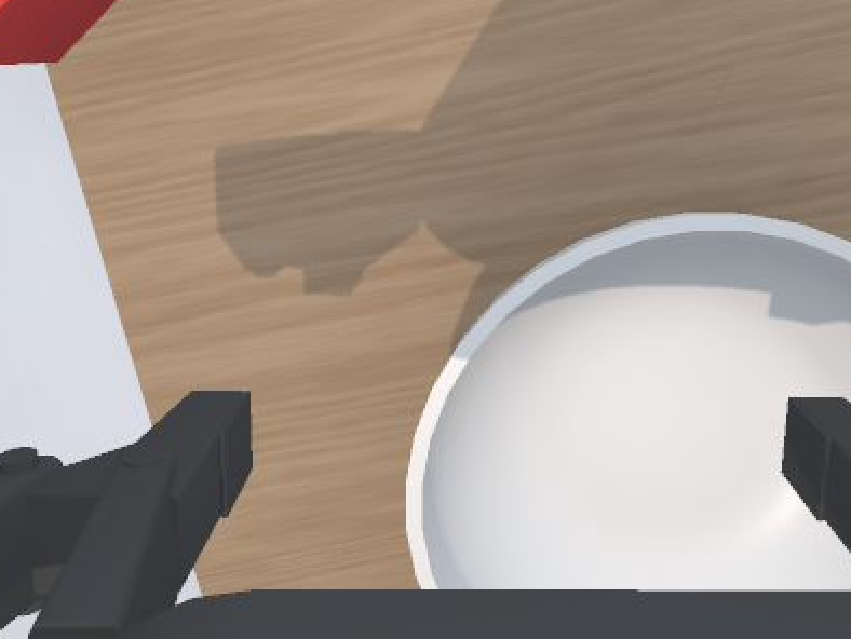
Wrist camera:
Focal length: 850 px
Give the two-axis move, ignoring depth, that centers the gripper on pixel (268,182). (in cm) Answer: left 5 cm, then up 3 cm
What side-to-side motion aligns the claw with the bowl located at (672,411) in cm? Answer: right 4 cm
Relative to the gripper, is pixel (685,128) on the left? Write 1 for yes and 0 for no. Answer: 0
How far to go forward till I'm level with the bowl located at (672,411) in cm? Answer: 5 cm
